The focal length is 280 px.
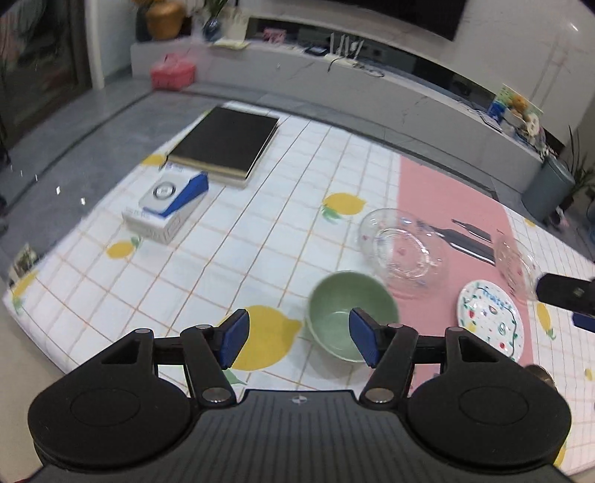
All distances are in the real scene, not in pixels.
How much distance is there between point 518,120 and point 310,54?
4.296 ft

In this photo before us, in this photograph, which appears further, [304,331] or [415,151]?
[415,151]

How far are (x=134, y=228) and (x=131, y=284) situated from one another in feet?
0.247

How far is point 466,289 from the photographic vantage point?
0.333 metres

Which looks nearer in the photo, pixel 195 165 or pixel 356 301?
pixel 356 301

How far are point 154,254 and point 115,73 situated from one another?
2149 millimetres

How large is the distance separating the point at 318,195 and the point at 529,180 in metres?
1.736

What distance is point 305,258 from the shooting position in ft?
1.106

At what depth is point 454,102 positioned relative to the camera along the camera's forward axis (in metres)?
1.301

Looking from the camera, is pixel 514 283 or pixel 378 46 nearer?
pixel 514 283

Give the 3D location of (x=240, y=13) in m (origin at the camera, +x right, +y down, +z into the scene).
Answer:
(-0.356, -1.458, 1.248)

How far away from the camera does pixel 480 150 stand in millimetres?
1325

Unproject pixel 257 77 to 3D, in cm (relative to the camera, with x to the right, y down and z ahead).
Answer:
(-24.0, -101.0, 141.6)

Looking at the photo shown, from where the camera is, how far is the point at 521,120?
114.7cm

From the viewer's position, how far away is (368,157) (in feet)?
1.650

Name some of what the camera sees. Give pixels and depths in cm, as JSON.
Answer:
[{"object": "pale green bowl", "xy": [331, 320], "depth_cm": 28.1}, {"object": "lemon-print cloth", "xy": [260, 238], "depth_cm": 34.4}]

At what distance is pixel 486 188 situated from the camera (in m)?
1.300

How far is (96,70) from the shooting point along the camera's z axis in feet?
4.215
